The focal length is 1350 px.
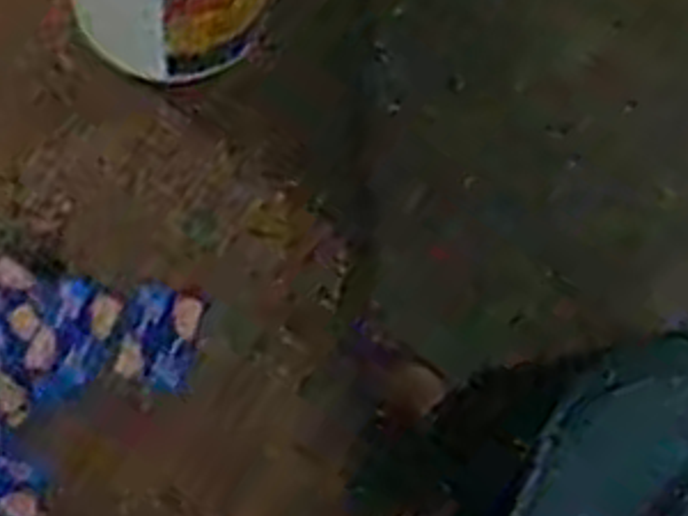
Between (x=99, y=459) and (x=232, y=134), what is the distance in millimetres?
176

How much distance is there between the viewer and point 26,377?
660mm

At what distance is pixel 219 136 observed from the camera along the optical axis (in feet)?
2.224

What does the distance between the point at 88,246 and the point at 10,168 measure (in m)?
0.065

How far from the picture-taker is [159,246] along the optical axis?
681 mm

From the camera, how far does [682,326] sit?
57.5 centimetres

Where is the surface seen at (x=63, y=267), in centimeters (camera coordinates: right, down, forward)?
(-14.2, 0.4, 67.4)

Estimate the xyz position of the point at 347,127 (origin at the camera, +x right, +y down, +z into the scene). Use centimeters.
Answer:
(0.1, -6.3, 66.5)

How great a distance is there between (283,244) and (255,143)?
0.052 meters

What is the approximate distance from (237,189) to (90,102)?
0.090 m

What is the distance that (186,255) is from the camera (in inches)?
26.84

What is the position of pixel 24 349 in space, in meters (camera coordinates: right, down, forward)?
(-0.160, 0.046, 0.662)

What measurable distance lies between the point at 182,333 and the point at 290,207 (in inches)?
3.29

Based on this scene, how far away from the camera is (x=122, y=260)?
26.72 inches

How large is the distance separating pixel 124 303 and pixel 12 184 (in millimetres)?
84

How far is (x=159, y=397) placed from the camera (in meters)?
0.672

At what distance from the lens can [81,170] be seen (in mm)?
679

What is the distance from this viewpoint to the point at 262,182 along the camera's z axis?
679 mm
